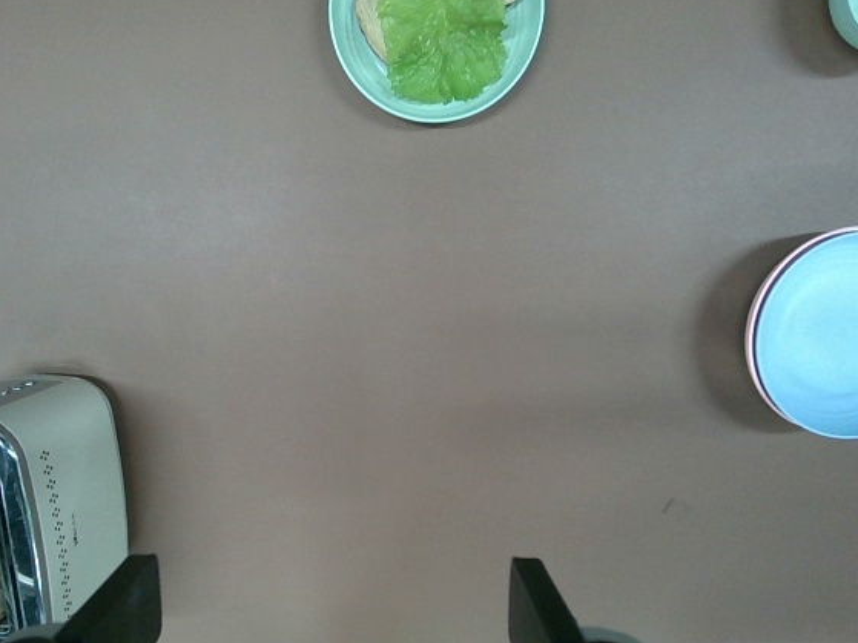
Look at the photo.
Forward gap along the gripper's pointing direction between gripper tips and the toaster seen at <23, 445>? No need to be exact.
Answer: ~32 centimeters
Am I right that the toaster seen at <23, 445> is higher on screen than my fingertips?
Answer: Yes
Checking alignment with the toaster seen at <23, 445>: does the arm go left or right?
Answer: Left
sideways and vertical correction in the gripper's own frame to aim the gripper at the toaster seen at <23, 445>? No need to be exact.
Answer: 28 centimeters left, then 3 centimeters down
